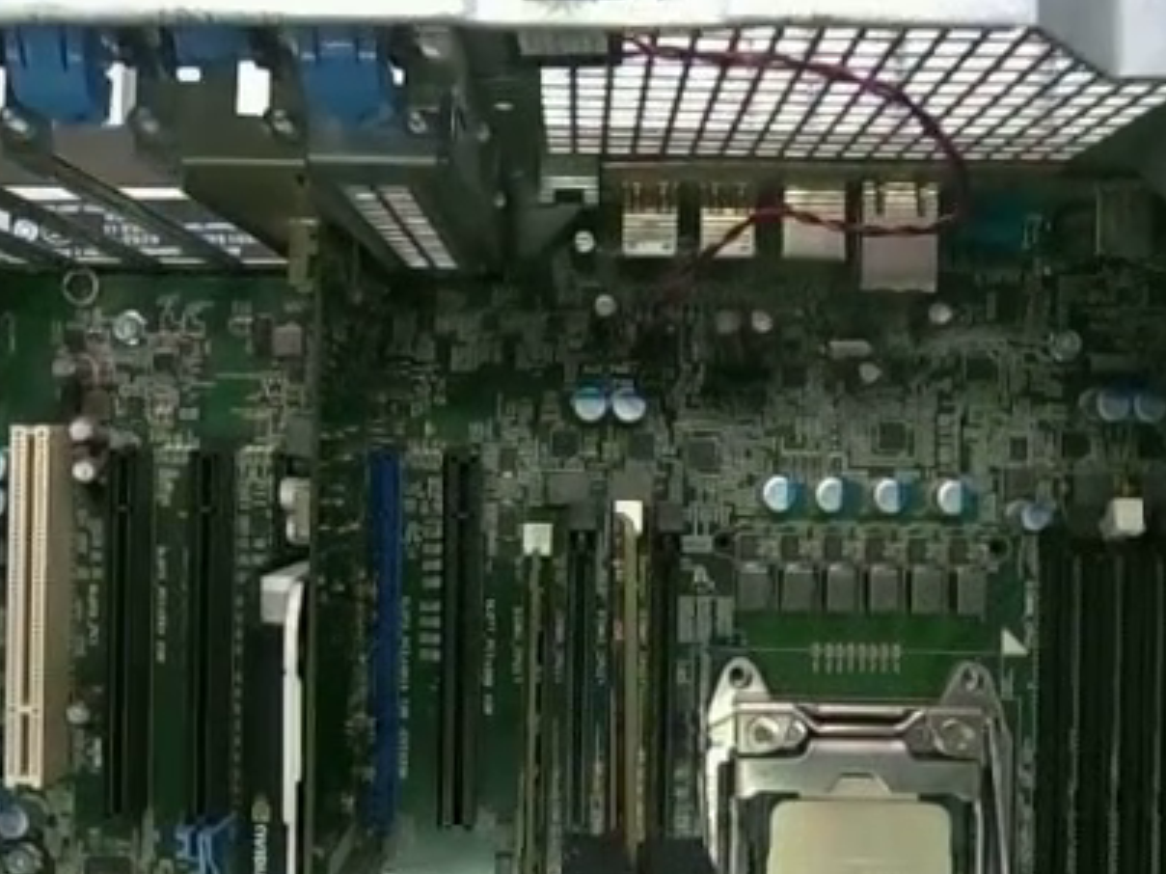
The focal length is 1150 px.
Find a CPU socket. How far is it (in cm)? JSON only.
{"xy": [857, 814], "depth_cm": 27.1}
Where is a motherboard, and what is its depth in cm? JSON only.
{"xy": [348, 591], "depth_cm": 23.3}
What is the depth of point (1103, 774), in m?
0.273
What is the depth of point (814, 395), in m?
0.279
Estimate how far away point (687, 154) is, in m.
0.243
